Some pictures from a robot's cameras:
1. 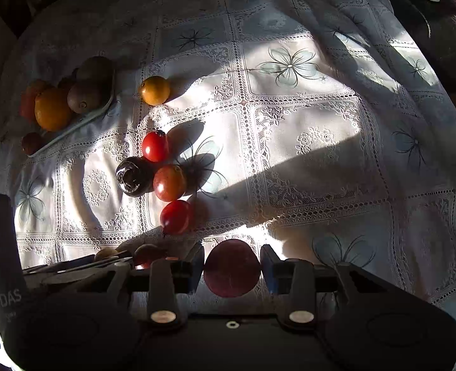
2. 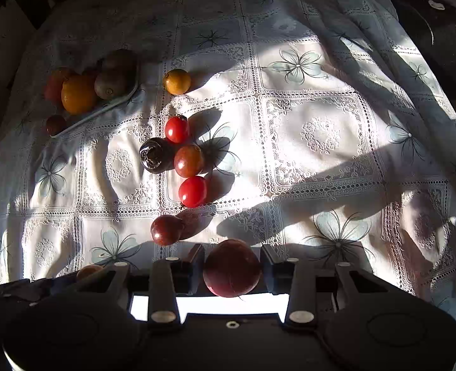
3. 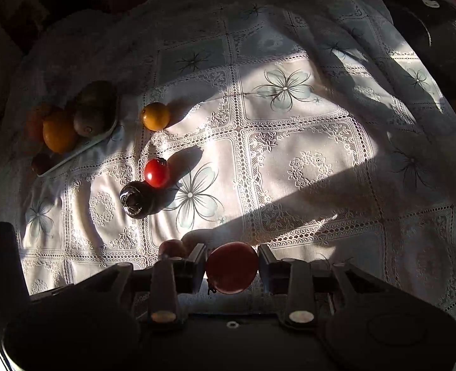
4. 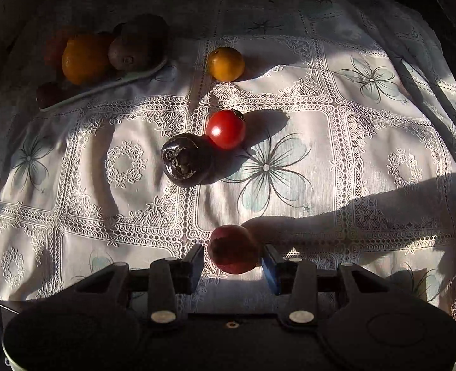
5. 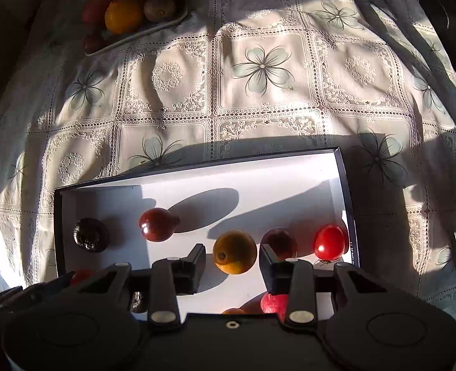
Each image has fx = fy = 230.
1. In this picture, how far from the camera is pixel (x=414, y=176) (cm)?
Approximately 22 cm
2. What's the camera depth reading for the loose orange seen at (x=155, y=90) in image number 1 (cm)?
Approximately 26 cm
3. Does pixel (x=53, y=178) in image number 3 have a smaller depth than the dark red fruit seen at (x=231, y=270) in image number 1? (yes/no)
No
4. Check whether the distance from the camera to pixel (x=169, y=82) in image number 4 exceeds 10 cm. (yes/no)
Yes
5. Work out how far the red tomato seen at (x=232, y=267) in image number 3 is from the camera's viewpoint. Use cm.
Approximately 13 cm
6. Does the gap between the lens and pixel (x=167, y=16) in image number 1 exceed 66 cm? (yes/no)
No
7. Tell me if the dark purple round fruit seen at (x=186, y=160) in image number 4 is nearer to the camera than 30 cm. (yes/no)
Yes
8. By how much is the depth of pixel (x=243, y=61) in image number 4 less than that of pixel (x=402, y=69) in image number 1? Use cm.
15 cm
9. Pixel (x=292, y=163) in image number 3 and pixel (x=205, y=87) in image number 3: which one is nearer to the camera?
Pixel (x=292, y=163) in image number 3
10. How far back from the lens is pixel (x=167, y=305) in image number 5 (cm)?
Approximately 6 cm
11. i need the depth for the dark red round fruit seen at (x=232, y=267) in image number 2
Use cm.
Approximately 13 cm
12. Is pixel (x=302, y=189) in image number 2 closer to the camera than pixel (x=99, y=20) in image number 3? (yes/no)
Yes
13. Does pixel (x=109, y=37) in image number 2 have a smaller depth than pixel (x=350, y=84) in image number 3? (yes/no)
No
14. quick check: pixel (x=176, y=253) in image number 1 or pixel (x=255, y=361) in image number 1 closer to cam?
Pixel (x=255, y=361) in image number 1
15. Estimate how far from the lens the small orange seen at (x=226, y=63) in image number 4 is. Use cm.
Approximately 21 cm
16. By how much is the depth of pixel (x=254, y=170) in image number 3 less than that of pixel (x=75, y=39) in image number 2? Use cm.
22 cm
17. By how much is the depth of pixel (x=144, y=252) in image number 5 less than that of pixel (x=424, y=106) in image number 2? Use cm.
12 cm
